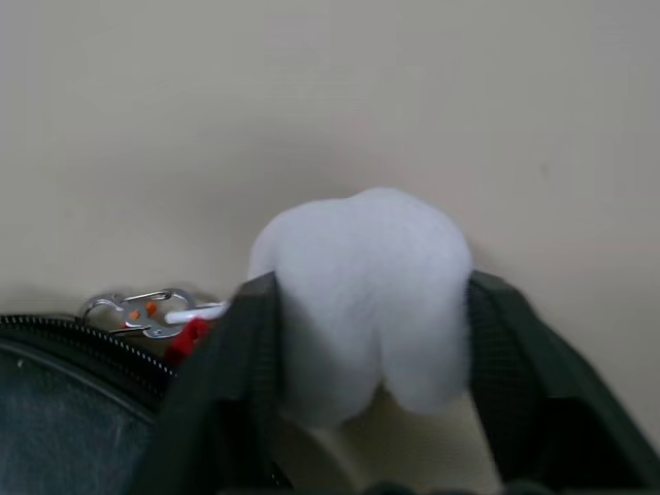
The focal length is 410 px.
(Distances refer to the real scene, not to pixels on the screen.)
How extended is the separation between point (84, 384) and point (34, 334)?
0.068 feet

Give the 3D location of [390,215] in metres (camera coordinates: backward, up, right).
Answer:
(-0.087, 0.007, 0.014)

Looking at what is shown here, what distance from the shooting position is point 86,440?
0.093 meters

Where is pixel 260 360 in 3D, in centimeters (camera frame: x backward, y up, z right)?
(-6.8, -1.9, -1.1)

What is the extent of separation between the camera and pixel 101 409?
93 mm

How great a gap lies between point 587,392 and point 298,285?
2.09 inches

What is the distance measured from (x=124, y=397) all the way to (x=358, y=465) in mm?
59

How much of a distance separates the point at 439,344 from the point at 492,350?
1.2 cm

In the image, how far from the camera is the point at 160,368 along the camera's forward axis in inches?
3.94

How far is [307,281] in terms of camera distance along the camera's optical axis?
8.3cm

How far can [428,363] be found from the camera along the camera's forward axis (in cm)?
8.5

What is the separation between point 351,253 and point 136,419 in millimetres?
61

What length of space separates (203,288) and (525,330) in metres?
0.084

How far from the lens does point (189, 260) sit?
0.119 m

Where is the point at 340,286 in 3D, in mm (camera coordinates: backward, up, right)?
(-82, -8, 3)

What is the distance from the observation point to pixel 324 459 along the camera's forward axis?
0.330 ft

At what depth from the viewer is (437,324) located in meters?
0.083

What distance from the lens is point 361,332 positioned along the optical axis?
0.084 m
